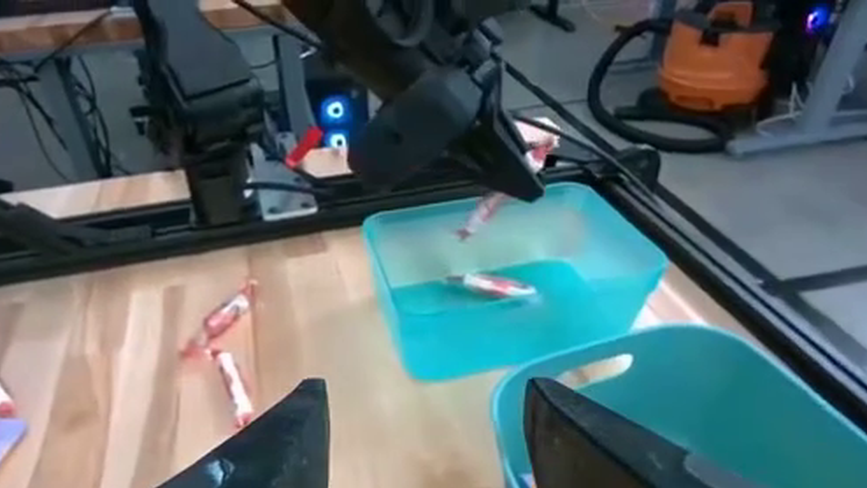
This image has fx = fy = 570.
* **the deeper teal plastic bin located at (701, 388) L/R:** right
* **the deeper teal plastic bin located at (701, 388) distance along gripper axis (cm):** 18.3
